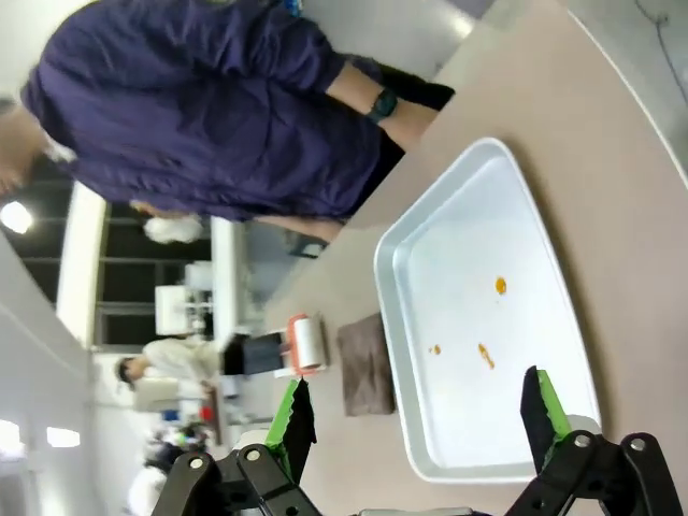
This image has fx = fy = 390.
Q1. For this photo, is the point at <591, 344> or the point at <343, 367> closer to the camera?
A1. point at <591, 344>

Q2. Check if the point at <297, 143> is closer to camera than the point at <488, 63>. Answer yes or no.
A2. No.

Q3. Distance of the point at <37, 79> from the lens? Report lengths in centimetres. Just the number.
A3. 43.4

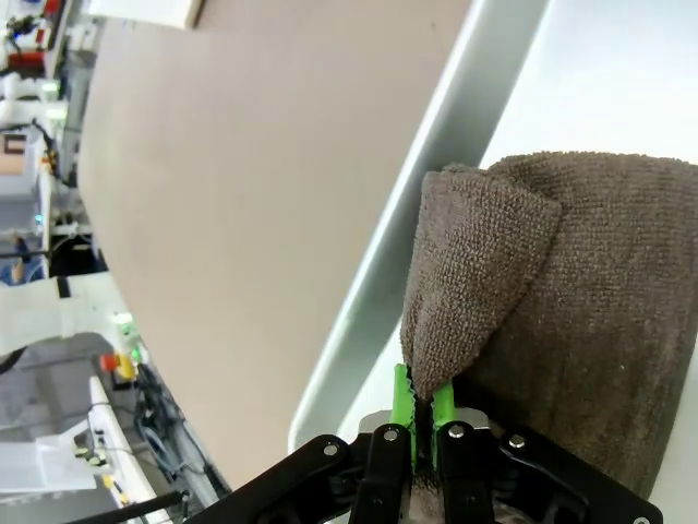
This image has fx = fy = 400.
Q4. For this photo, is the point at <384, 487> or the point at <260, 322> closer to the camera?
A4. point at <384, 487>

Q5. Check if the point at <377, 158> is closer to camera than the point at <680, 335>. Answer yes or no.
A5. No.

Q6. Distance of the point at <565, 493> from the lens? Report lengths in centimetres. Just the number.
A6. 7.0

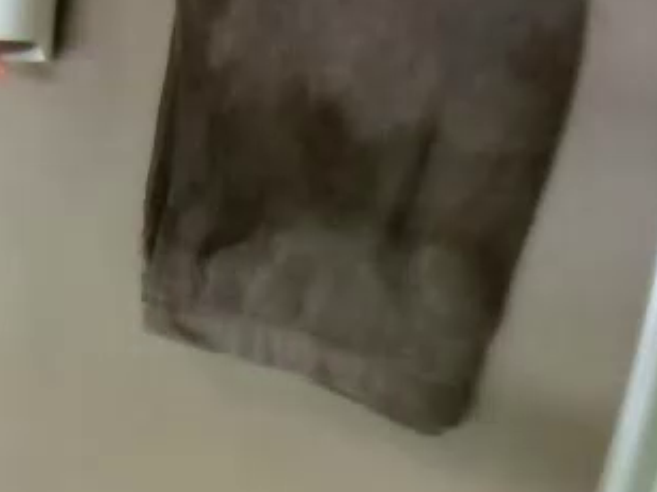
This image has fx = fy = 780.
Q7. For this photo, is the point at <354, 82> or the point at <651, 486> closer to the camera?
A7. point at <651, 486>

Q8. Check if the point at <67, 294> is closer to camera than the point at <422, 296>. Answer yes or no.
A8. No.

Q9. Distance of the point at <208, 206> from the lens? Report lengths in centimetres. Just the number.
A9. 30.8

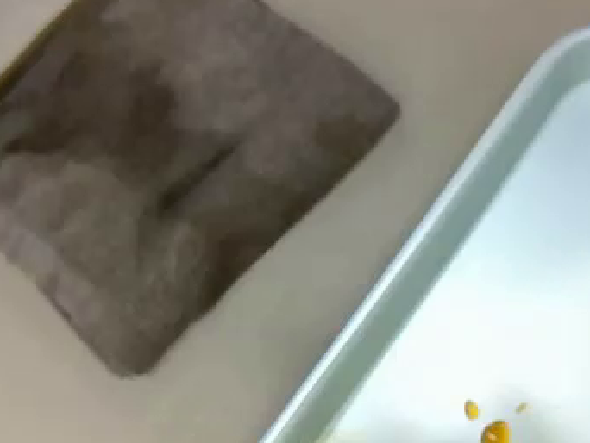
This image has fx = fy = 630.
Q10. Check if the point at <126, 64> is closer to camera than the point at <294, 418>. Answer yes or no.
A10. No.

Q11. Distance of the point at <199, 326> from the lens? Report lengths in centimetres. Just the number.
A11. 25.1

